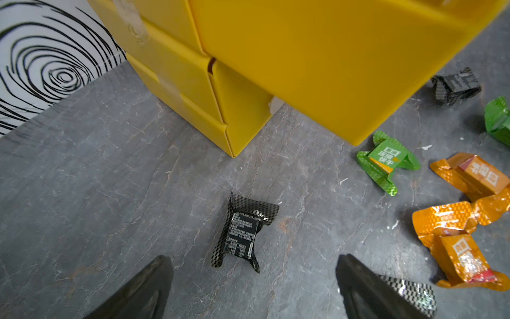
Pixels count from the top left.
Assuming the green packet at 390,156 stays put, should the yellow drawer at 344,58 be carried down or up in the picture to reach it?
Answer:
down
If the green packet at 390,156 moves to the left, does it get farther from the gripper? Answer yes or no.
Answer:
no
Which way in the image, up or down, should the robot move the black checkered foil packet at 417,293 to put it at the yellow drawer at 344,58?
Answer:
up
The yellow drawer at 344,58 is fixed. To meet it, should the green packet at 390,156 go farther from the camera or closer to the camera? Reply with one of those two words.
Answer:
closer
camera-relative depth of the black checkered foil packet at 417,293 versus the yellow drawer at 344,58: farther or closer?
Answer:
farther
Say left or right: where is the yellow drawer at 344,58 relative to the gripper in the picture?
Answer:
right
